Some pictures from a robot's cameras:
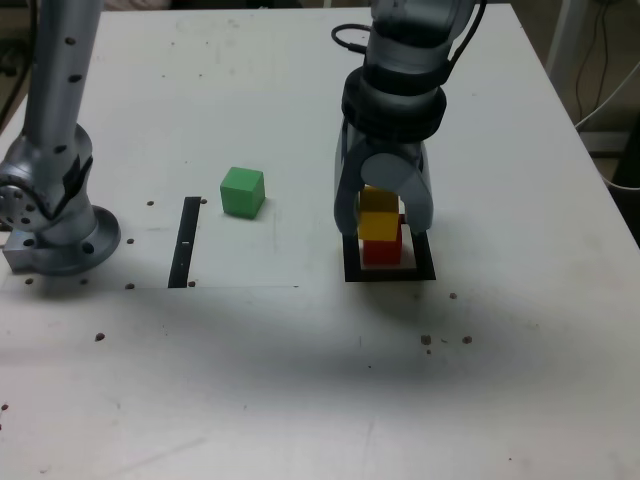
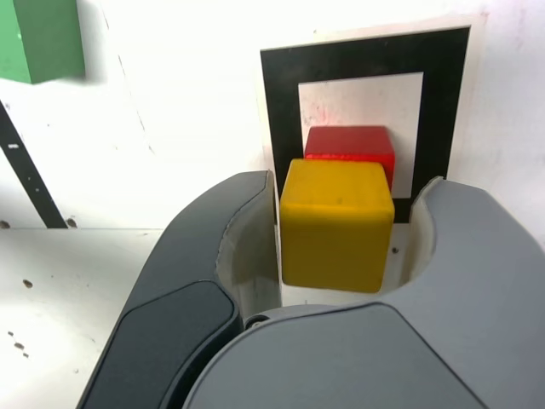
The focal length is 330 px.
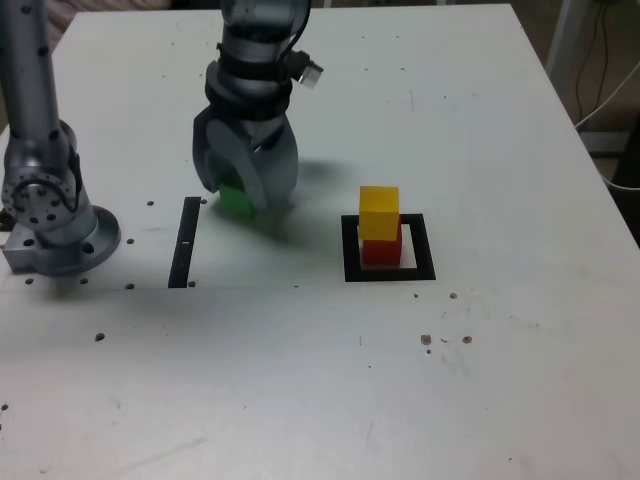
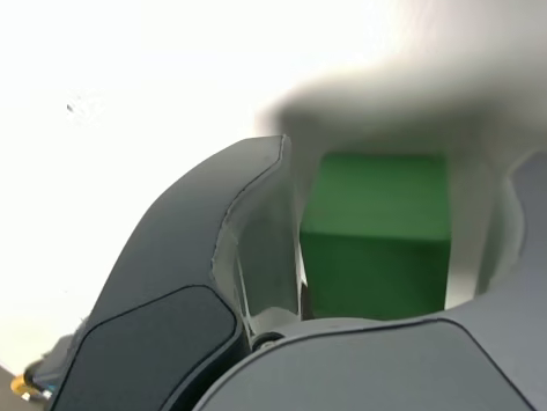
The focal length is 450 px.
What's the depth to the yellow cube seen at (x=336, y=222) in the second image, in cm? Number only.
11.6

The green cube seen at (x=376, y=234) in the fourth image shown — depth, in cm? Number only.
11.6

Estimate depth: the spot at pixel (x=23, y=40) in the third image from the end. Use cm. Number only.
14.7

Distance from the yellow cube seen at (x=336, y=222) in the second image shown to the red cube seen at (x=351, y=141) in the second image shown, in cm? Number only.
6.0

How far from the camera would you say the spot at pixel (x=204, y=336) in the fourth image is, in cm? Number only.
6.8

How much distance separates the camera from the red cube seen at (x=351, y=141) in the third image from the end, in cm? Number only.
16.1

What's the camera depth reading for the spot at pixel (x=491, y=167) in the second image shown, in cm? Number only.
17.9

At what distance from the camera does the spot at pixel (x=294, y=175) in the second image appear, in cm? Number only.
13.8

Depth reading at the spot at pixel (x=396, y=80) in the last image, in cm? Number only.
12.8

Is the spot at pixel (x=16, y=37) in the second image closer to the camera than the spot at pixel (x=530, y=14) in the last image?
No.

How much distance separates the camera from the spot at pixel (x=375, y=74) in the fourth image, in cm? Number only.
12.9

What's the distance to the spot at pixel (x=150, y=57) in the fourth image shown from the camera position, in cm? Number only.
14.4

